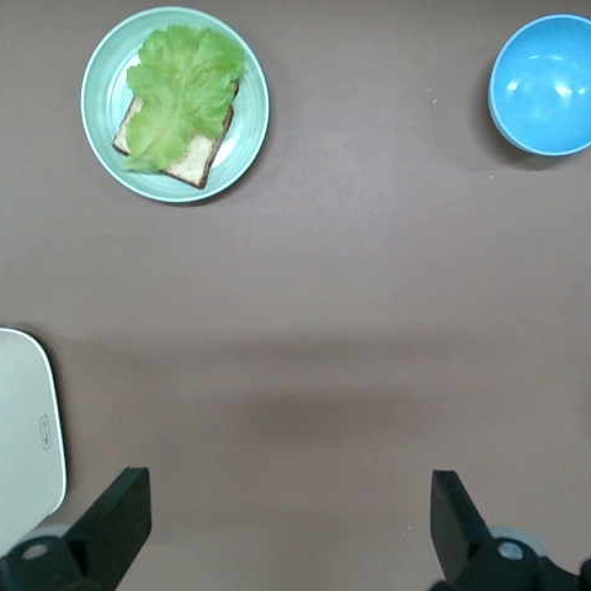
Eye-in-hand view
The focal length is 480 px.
> Teleop question: on the wrist feed, do I drive up or down to aim at the lettuce plate @ x=175, y=105?
Up
> can u tell if the lettuce plate @ x=175, y=105 is left or right of gripper
Left
> fingertips to the lettuce plate @ x=175, y=105, forward component along the gripper's pointing direction only? A rough figure will do.
34 centimetres
